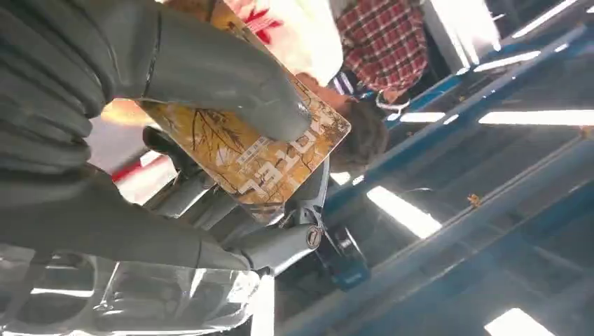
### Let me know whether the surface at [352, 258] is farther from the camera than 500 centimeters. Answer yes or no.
no

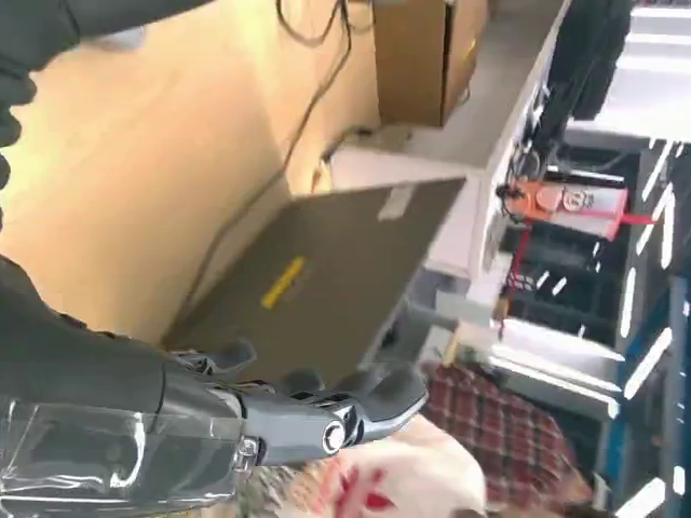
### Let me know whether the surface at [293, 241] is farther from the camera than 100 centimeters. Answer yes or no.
no

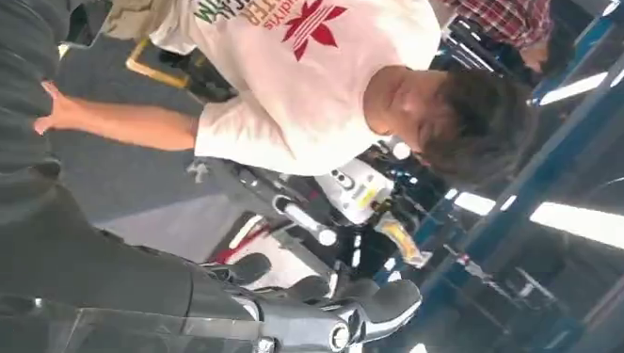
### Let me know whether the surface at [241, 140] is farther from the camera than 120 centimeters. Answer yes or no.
no

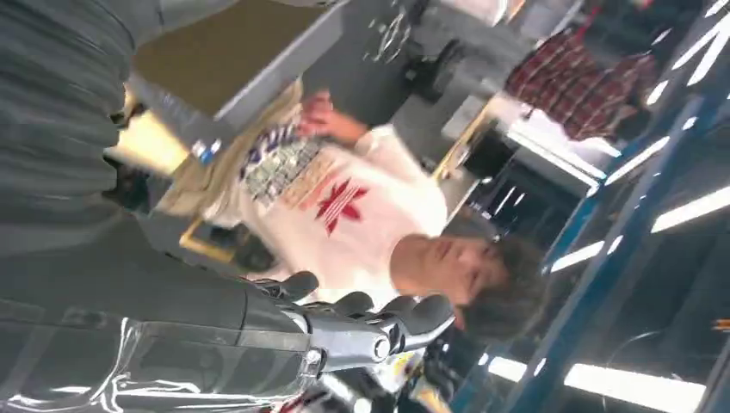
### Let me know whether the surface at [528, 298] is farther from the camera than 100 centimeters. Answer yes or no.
no

